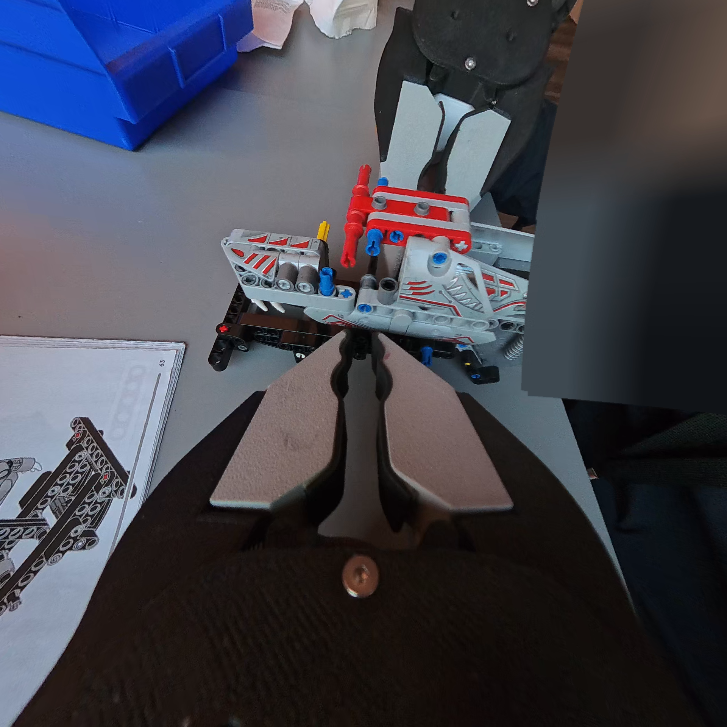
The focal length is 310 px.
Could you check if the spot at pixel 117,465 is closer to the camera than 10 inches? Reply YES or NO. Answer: YES
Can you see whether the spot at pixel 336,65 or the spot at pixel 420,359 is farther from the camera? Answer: the spot at pixel 336,65
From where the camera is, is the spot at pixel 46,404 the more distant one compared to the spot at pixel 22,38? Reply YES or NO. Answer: NO
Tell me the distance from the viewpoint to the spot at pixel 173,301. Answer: 7.2 inches
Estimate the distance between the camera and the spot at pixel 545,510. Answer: 2.5 inches
